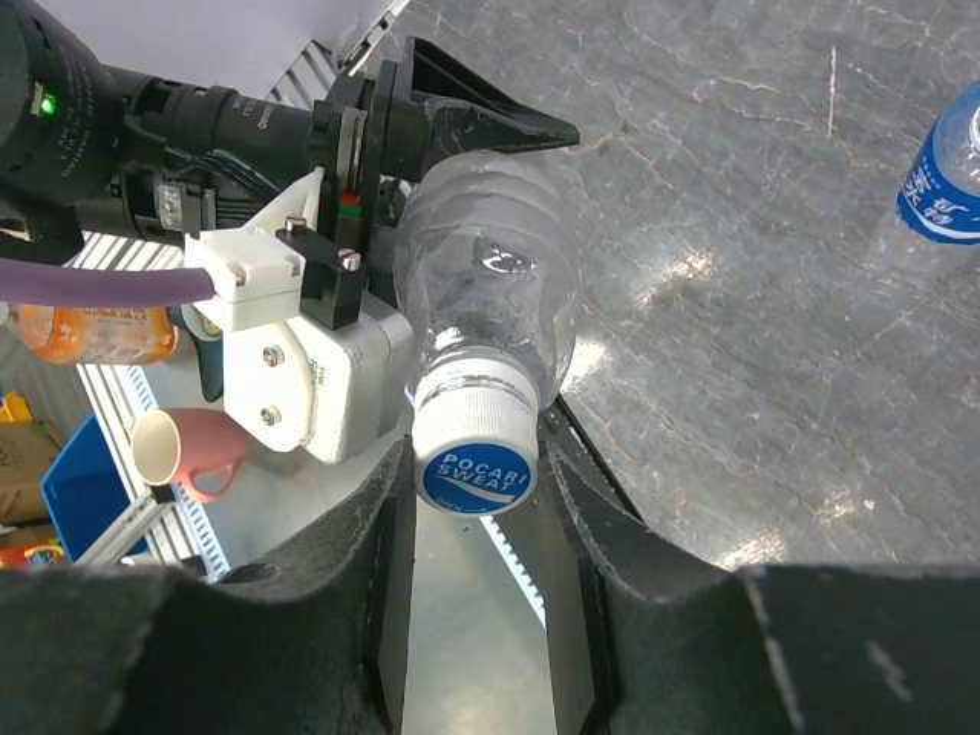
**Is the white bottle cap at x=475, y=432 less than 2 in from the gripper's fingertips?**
yes

